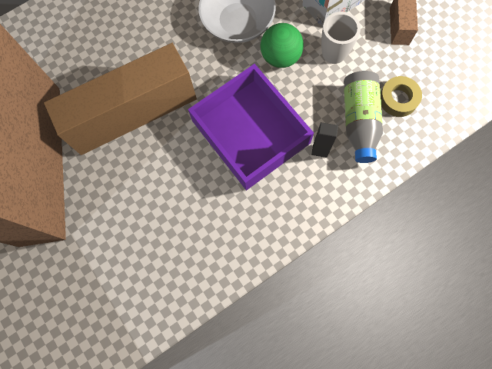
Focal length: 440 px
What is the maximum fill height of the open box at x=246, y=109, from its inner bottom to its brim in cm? Around 3.7 cm.
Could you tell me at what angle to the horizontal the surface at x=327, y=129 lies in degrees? Around 0°.
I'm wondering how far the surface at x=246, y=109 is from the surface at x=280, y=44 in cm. Around 10.9 cm.
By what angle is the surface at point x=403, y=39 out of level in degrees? Around 90°.
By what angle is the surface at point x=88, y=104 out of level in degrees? Around 0°.
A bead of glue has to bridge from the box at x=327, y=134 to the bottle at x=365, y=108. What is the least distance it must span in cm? Around 2.5 cm.
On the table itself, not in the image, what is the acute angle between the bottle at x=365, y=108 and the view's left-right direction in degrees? Around 89°.
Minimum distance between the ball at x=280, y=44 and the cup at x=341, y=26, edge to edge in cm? Around 2.8 cm.
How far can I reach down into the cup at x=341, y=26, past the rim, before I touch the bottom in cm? Around 6.6 cm.
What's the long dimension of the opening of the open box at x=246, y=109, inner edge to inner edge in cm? Around 12.8 cm.
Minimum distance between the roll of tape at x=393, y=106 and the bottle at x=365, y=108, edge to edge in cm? Around 0.7 cm.
